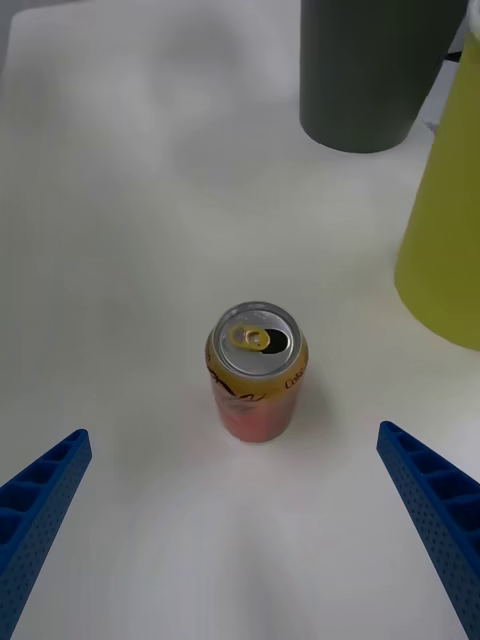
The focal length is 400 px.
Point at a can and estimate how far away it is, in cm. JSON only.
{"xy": [255, 365], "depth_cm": 23.6}
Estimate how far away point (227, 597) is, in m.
0.274
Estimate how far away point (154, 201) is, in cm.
49.7
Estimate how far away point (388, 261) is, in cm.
43.8
